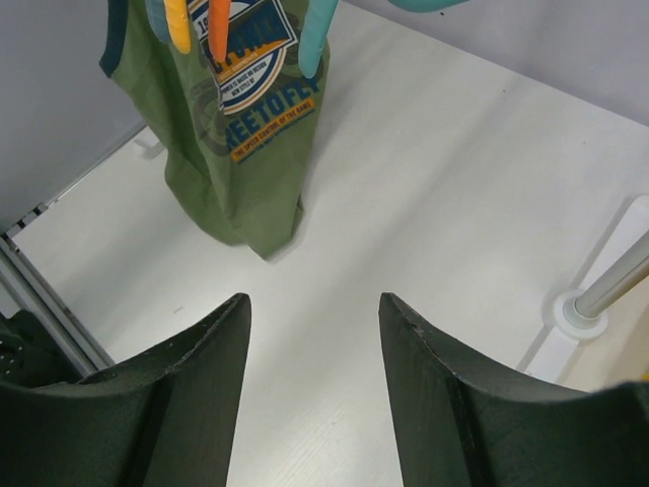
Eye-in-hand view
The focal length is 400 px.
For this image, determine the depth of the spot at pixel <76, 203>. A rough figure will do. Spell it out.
sixty-one centimetres

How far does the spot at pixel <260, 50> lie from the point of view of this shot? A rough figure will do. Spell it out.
fifty centimetres

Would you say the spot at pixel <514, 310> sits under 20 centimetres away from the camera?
no

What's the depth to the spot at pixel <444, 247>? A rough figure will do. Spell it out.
fifty centimetres

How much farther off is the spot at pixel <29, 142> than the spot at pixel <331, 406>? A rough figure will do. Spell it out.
eighteen centimetres

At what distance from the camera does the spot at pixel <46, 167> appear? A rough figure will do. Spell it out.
sixty-six centimetres

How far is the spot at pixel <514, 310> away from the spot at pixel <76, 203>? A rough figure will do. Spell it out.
sixty-four centimetres

